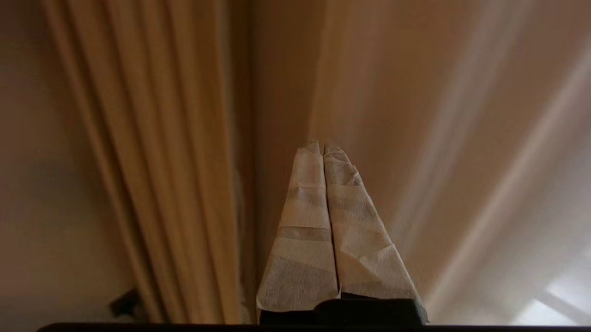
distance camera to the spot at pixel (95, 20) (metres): 0.46
